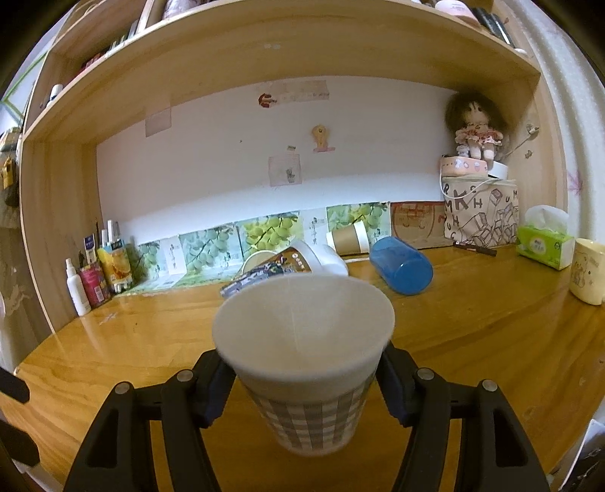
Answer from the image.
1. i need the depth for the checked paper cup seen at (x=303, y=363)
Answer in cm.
About 6.4 cm.
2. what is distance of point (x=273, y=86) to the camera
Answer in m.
It's roughly 0.418 m from the lens.
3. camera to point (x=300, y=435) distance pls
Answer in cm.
Close to 8.5 cm.
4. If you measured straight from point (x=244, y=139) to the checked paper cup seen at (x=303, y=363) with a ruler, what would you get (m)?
Just about 0.523 m.
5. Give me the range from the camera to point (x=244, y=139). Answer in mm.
457 mm.
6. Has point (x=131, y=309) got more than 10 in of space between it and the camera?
Yes
